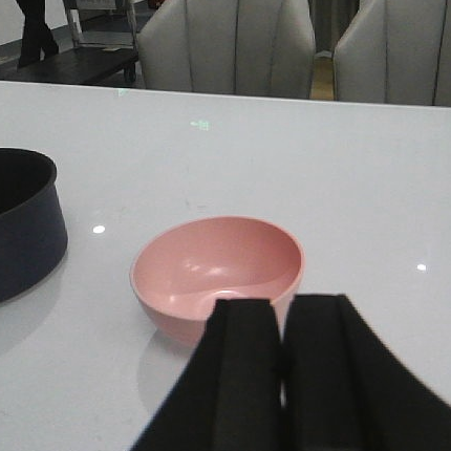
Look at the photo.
From the jaws, how far left or right is the pink bowl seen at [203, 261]? I need it in mm. Just the number. Use signs: + is right.
Answer: -63
How far forward of the tool tip is the pink bowl, along the tool axis? I need it in mm. Just the number.
Answer: 307
